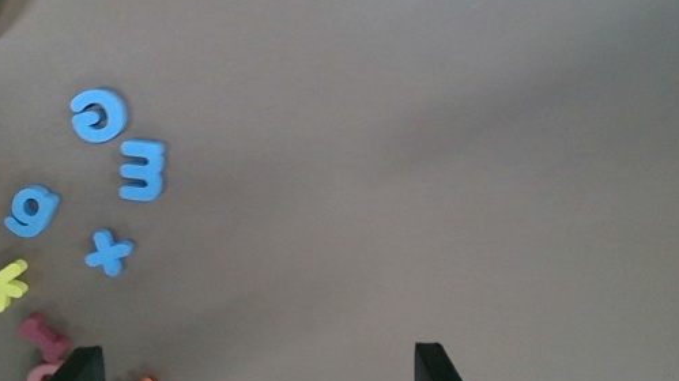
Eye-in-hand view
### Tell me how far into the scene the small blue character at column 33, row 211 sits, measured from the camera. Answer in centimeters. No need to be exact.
Estimated at 33 cm.

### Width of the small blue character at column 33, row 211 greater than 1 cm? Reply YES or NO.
YES

